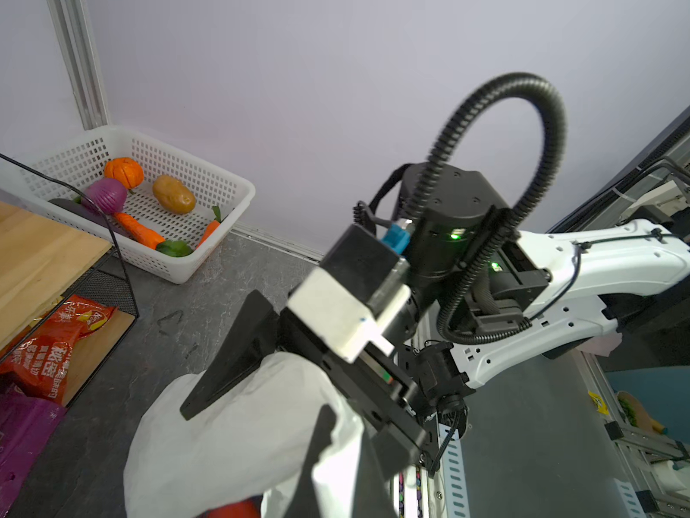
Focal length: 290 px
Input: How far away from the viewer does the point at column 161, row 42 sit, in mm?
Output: 505 millimeters
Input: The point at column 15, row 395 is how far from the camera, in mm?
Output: 301 millimeters
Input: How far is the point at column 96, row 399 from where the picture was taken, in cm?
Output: 38.5 centimeters
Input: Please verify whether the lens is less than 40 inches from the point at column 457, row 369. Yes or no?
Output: yes
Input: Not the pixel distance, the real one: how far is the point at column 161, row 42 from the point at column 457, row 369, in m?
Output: 0.718 meters
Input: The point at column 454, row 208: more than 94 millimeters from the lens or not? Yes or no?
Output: yes
